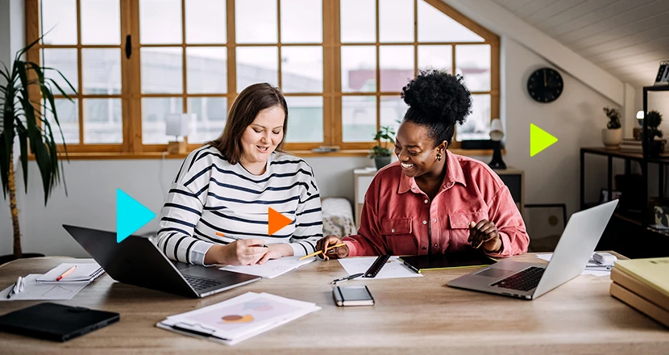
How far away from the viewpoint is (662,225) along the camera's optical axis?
13.0 ft

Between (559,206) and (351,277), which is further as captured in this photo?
(559,206)

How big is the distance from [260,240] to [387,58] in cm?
336

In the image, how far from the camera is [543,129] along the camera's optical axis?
204 inches

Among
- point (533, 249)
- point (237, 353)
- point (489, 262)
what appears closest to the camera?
point (237, 353)

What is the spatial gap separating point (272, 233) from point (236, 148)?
0.32 meters

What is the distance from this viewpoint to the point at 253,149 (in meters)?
2.29

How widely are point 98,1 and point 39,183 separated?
4.87 feet

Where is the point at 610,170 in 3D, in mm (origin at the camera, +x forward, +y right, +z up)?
(4805, 2006, 50)

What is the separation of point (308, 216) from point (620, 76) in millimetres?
3603

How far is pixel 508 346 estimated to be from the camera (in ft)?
4.24

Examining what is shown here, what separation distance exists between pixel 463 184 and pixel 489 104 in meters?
3.27

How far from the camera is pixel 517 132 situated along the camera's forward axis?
519 centimetres

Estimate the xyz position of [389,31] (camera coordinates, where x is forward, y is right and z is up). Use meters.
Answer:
(5.29, 0.44, 1.16)

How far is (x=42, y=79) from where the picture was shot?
4141 millimetres

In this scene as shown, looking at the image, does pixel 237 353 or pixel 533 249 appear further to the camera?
pixel 533 249

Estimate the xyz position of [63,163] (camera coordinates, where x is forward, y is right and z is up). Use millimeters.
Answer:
(5090, -2088, 109)

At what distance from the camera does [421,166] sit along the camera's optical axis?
2.22 metres

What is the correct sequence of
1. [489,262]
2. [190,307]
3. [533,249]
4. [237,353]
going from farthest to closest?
[533,249]
[489,262]
[190,307]
[237,353]

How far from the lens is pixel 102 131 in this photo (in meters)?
5.25

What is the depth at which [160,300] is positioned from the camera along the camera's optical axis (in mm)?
1584

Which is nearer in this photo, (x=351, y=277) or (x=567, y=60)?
(x=351, y=277)

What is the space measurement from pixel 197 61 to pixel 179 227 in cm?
333
